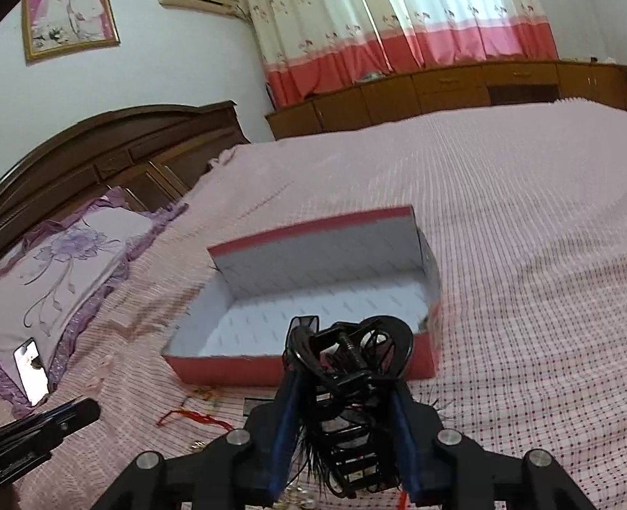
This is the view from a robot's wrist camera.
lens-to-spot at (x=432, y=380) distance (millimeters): 209
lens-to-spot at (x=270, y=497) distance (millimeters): 55
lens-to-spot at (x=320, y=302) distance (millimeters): 359
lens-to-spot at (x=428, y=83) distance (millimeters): 1808
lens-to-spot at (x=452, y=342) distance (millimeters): 232
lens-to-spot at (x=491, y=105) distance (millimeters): 1714
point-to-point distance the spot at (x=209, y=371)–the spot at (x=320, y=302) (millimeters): 149
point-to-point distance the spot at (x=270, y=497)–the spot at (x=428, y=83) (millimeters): 2294
